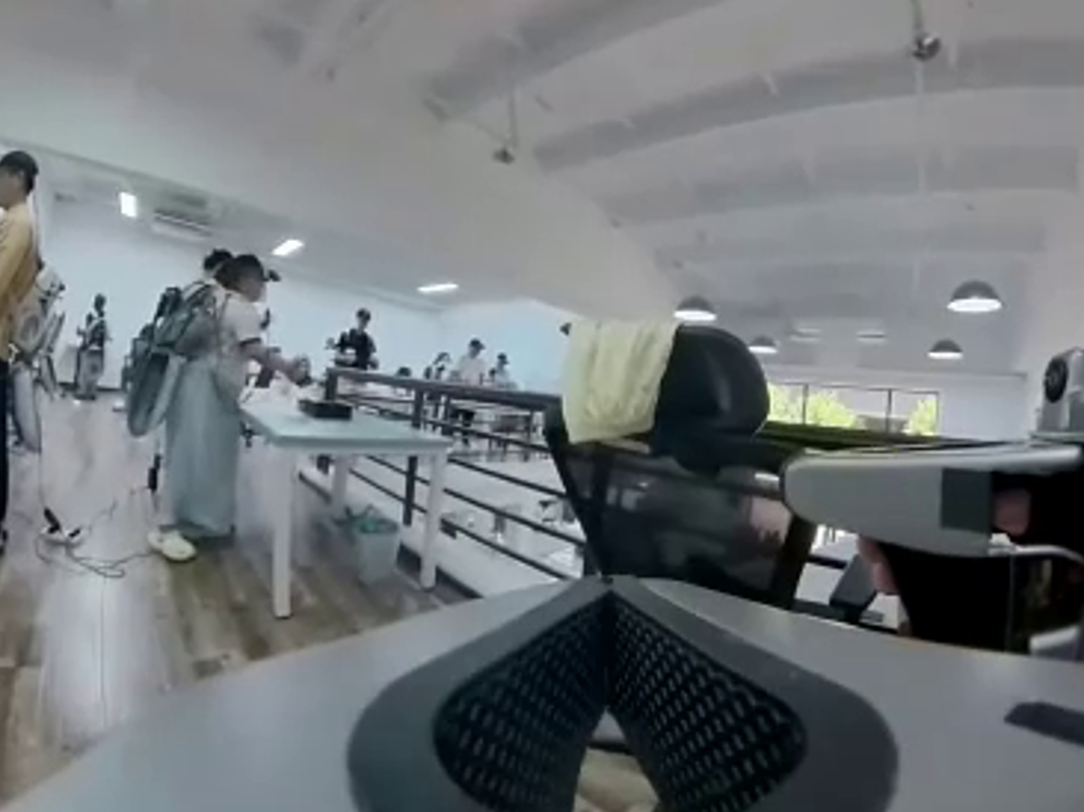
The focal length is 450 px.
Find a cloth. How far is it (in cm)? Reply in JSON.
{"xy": [617, 360], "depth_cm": 53.5}
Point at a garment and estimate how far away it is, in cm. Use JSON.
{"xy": [202, 419], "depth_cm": 184.4}
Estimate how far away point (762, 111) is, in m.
3.40
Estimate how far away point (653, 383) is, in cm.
52.4
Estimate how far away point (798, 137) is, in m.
3.67
